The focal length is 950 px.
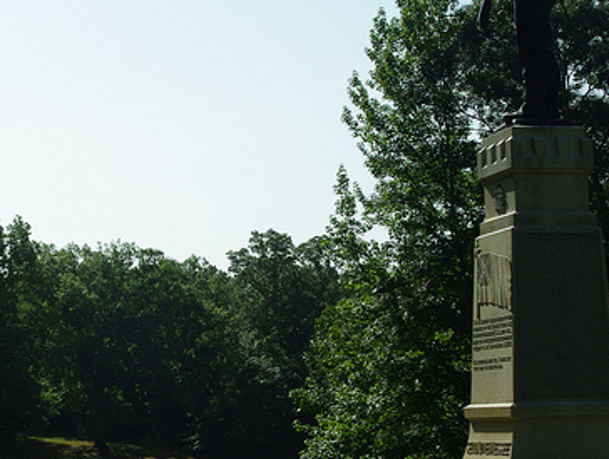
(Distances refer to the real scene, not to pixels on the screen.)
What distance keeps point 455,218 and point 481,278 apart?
12799mm

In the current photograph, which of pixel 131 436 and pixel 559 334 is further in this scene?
pixel 131 436

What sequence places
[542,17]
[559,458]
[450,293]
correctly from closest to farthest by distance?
[559,458] < [542,17] < [450,293]

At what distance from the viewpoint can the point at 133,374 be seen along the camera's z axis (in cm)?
6779

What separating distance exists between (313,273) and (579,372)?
62860 millimetres

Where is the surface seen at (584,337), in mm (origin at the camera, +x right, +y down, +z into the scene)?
(3020, 1163, 10380)

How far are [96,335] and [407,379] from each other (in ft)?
158

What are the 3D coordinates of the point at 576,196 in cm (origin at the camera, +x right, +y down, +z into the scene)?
(306, -37, 1083)

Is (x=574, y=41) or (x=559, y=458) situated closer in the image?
(x=559, y=458)

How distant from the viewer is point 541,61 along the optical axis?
11723mm

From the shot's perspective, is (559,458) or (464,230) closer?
(559,458)

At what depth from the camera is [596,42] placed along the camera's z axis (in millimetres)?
24294

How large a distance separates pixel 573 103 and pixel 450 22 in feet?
13.1

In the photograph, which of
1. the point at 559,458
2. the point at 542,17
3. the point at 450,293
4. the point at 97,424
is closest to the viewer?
the point at 559,458

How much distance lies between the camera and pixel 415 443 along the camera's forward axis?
75.8 ft

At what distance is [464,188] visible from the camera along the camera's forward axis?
24.4m

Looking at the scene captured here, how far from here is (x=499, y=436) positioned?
10.3 m

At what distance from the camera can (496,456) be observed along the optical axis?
10212 mm

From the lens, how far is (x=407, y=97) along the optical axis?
25.4 meters

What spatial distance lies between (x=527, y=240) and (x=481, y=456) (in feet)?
7.93

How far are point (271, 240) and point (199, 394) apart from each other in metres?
13.3

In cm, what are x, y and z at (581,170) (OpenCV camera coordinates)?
(314, -68, 1088)

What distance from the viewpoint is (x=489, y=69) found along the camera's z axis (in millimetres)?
24695
